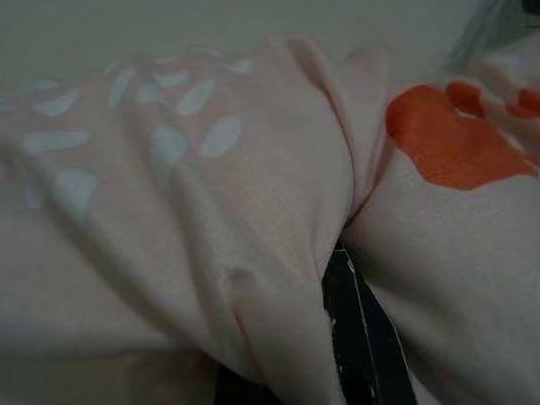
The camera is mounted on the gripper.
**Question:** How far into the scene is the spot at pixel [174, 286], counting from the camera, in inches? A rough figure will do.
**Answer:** ~3 in

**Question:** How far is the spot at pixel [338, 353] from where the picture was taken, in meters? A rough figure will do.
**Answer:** ~0.07 m

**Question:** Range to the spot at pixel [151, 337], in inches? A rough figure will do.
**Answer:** ~3 in

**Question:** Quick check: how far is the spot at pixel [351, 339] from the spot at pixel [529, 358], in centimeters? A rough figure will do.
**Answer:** ~3 cm

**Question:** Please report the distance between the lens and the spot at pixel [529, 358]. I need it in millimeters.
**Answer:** ~70 mm

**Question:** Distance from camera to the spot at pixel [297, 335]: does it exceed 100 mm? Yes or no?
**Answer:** No

